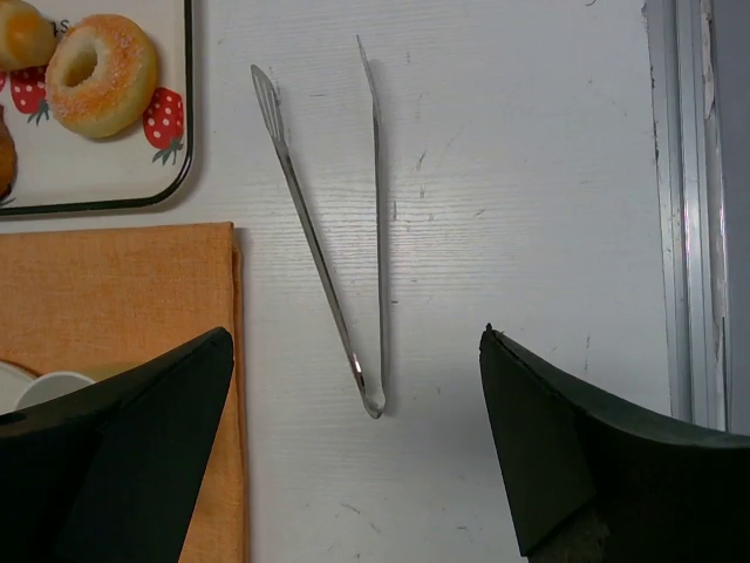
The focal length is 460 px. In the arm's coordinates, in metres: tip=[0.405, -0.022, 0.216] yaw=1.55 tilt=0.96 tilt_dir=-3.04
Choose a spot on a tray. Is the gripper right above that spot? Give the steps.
Tray: pixel (68, 173)
Where the gripper would land: (410, 328)
Gap right in the picture ≈ -0.296 m
Gap up in the picture ≈ 0.129 m
Picture right, in the arm's axes = (cos(yaw), sin(yaw)) = (cos(1.55), sin(1.55)) = (0.021, 1.000)
Picture up, in the arm's axes = (-sin(yaw), cos(yaw)) = (-1.000, 0.021)
Move = gap right × picture right + gap up × picture up = -0.296 × (0.021, 1.000) + 0.129 × (-1.000, 0.021) = (-0.135, -0.293) m
Goal = tip + move = (0.405, -0.022) + (-0.135, -0.293) = (0.270, -0.315) m
Distance to move = √((-0.135)² + (-0.293)²) = 0.323 m
Lined up (within 0.02 m)? 0.323 ≥ 0.02, so no
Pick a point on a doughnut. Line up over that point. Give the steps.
Doughnut: pixel (100, 81)
Where the gripper would land: (410, 328)
Gap right in the picture ≈ -0.237 m
Gap up in the picture ≈ 0.187 m
Picture right, in the arm's axes = (cos(yaw), sin(yaw)) = (cos(1.55), sin(1.55)) = (0.021, 1.000)
Picture up, in the arm's axes = (-sin(yaw), cos(yaw)) = (-1.000, 0.021)
Move = gap right × picture right + gap up × picture up = -0.237 × (0.021, 1.000) + 0.187 × (-1.000, 0.021) = (-0.192, -0.233) m
Goal = tip + move = (0.405, -0.022) + (-0.192, -0.233) = (0.213, -0.255) m
Distance to move = √((-0.192)² + (-0.233)²) = 0.302 m
Already lined up (within 0.02 m)? 0.302 ≥ 0.02, so no
